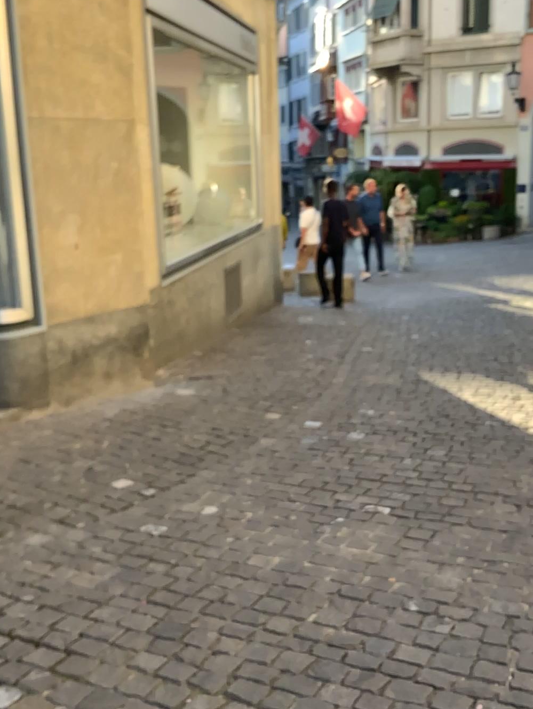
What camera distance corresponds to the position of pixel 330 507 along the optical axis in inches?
144

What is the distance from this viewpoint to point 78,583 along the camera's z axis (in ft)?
9.70

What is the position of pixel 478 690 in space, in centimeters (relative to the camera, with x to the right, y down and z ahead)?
(57, 90, 230)

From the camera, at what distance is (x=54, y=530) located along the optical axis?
340 centimetres

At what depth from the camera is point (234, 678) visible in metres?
2.37

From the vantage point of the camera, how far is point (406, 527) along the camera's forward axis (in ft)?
11.2

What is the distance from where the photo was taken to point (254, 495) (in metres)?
3.79

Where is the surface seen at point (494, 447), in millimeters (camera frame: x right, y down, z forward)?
(1178, 480, 4439)

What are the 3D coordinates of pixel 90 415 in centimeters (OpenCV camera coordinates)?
(-101, 35, 500)

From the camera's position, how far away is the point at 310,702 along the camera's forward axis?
2.26m

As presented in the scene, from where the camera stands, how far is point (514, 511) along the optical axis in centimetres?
358

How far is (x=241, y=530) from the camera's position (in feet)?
11.1
